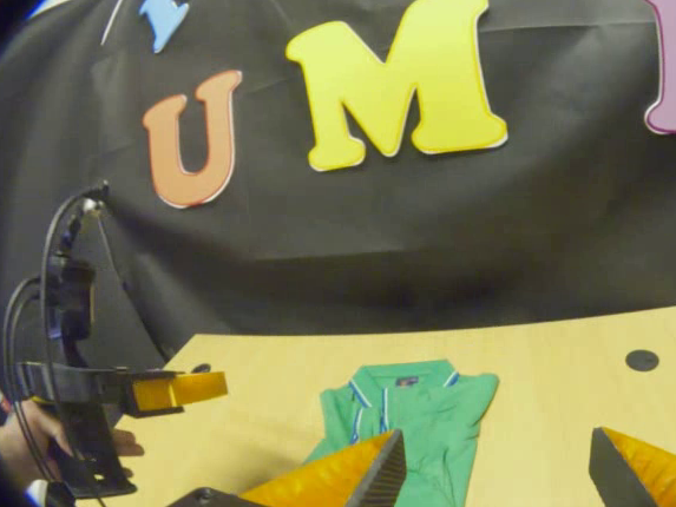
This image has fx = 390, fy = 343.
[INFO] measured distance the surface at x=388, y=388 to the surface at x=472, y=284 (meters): 0.262
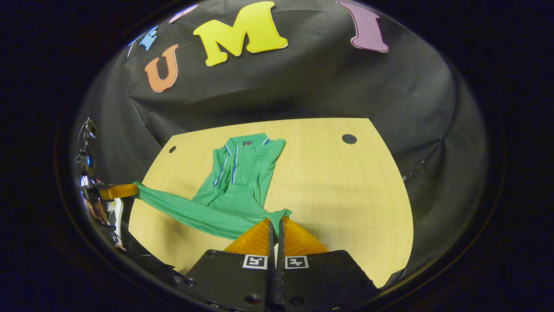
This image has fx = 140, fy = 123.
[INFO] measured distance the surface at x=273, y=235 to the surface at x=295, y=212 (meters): 0.225
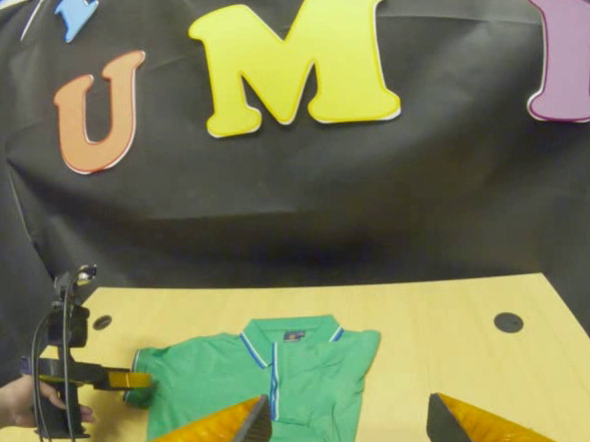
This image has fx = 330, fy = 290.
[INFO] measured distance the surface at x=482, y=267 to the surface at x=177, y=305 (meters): 0.657
